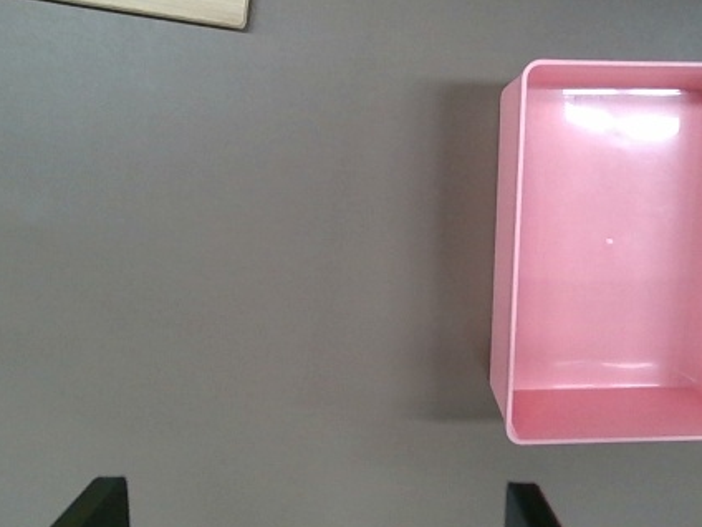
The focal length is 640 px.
Need depth of pixel 264,204 from the camera.
A: 41.6 inches
B: 24.0 inches
B: 24.0 inches

Need depth of pixel 331,227 from the camera.
A: 11.4 inches
B: 24.2 inches
B: 24.2 inches

Need depth of pixel 419,468 from the camera.
A: 57.0 inches
B: 26.0 inches
B: 26.0 inches

Need depth of pixel 553,25 from the camera.
A: 38.3 inches
B: 8.3 inches
C: 13.9 inches
D: 23.0 inches
D: 23.0 inches

Need depth of pixel 93,178 from the camera.
A: 44.2 inches
B: 12.7 inches
C: 23.7 inches
D: 6.8 inches
C: 23.7 inches

Need depth of pixel 507,284 from the camera.
A: 42.4 inches
B: 22.1 inches
B: 22.1 inches

Where along the depth axis is pixel 552,216, counting from the camera?
A: 14.0 inches
B: 24.2 inches
B: 24.2 inches

